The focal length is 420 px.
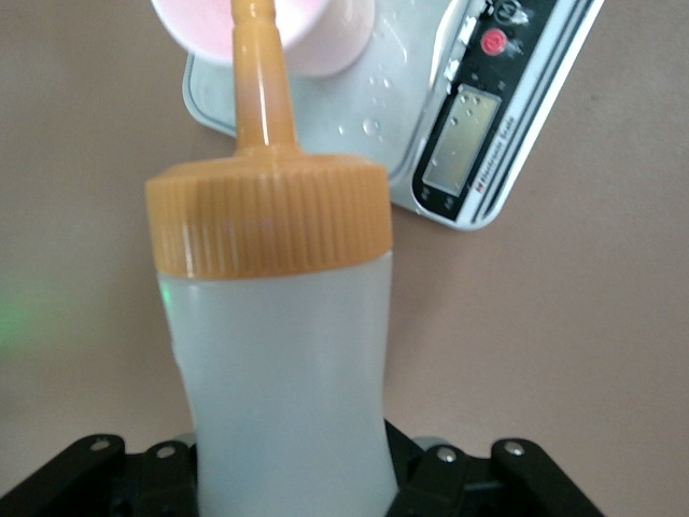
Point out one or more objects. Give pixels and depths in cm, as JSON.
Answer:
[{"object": "pink cup", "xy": [323, 32], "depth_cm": 15.4}, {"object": "sauce bottle", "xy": [280, 367], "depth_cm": 7.2}]

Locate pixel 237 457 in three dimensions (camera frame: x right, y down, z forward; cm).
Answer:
(-2.1, 3.7, 7.7)

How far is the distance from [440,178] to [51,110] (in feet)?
1.024

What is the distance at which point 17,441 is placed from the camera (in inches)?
17.66

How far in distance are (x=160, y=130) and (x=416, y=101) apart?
194 mm

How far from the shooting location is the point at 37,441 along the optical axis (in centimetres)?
43.8

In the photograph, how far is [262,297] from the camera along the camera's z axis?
0.067 m

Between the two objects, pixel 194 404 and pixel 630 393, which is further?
pixel 630 393

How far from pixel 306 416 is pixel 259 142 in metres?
0.052

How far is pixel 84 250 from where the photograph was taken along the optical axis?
0.354 meters

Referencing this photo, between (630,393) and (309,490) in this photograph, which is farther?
(630,393)

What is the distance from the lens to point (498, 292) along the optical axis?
0.259 m

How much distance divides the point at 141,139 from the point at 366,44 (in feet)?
0.626

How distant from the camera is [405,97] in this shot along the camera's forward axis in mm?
215

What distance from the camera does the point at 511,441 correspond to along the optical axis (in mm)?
105

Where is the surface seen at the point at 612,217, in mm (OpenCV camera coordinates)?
(148, -24, 231)

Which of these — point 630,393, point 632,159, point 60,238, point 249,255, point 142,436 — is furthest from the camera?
point 142,436

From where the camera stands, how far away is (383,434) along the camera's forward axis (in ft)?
0.389
